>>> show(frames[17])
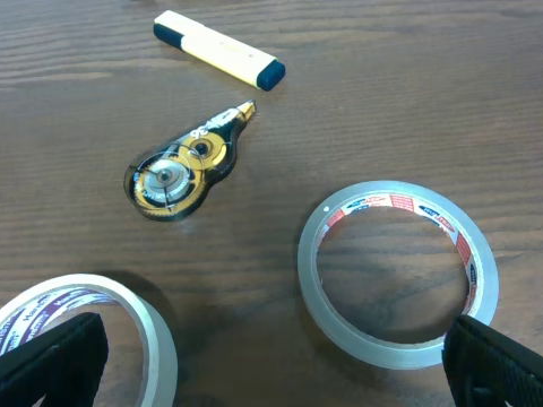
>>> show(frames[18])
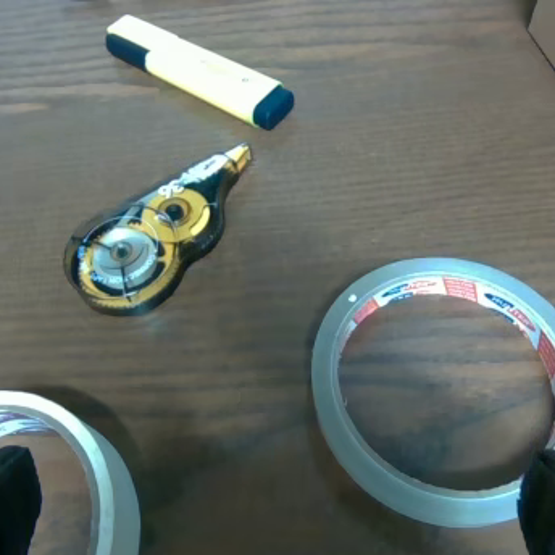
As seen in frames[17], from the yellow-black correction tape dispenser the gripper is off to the right.
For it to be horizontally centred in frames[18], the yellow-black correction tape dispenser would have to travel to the right.
